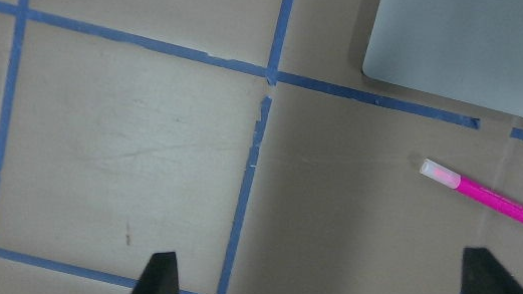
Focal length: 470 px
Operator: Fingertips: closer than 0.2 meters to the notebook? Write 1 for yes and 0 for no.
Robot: 0
